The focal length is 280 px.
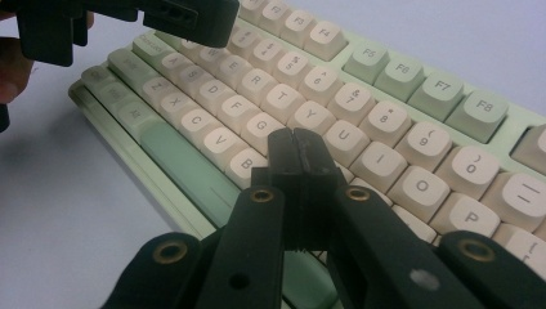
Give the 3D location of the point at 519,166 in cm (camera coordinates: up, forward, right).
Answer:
(-0.5, 11.1, 9.9)

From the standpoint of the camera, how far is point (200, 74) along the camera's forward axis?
0.158 metres

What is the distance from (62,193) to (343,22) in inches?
8.87

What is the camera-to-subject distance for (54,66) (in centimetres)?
22.1

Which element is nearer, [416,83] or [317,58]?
[416,83]

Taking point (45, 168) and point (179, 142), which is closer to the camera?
point (179, 142)

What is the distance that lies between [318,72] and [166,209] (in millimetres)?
98

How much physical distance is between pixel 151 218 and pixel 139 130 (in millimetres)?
46

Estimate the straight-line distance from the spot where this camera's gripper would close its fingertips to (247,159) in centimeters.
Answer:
2.4

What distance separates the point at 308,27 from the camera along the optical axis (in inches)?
6.24

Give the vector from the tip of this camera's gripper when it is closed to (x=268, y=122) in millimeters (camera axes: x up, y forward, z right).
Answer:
(22, 22, -11)

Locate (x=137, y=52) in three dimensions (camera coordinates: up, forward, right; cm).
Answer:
(6.6, 17.9, -8.7)

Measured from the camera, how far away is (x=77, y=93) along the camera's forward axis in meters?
0.171

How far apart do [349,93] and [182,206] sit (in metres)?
0.093

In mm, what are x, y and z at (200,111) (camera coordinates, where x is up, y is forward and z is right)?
(22, 143, -37)

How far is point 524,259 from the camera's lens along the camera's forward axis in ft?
0.303

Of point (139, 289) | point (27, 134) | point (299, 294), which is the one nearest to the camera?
point (139, 289)

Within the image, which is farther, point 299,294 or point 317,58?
point 317,58

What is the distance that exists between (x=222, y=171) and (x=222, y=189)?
1.2 centimetres

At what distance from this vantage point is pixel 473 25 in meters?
0.203

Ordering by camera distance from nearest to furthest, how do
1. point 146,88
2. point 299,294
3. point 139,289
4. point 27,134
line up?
point 139,289
point 299,294
point 146,88
point 27,134

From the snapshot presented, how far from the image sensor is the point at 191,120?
14.0cm

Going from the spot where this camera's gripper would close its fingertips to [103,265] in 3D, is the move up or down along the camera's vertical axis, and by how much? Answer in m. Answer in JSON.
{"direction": "down", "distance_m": 0.048}

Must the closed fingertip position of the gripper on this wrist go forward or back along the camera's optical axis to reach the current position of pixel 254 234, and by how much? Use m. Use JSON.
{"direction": "back", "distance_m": 0.058}

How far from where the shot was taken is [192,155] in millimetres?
132

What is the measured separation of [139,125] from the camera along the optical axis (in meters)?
0.144

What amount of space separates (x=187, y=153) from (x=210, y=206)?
0.101 ft
